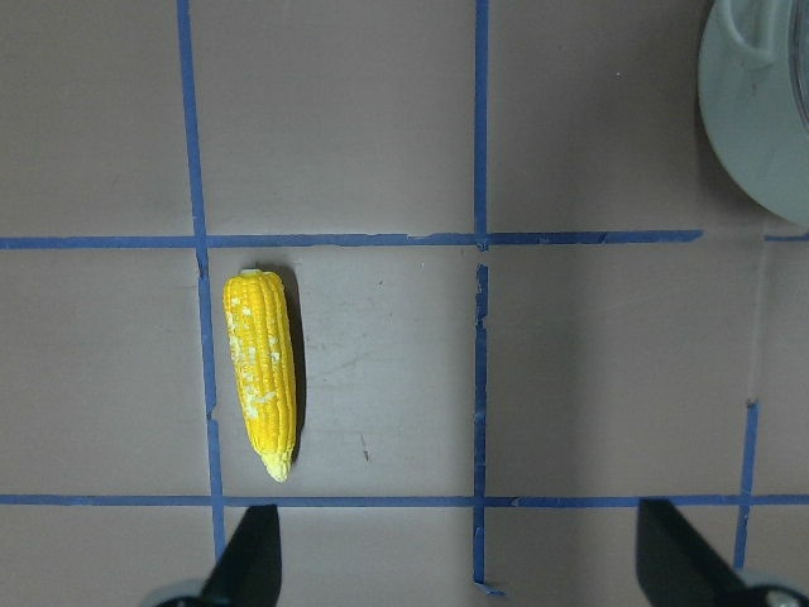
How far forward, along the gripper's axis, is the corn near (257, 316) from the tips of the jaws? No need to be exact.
31 cm more.
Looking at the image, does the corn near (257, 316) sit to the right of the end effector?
no
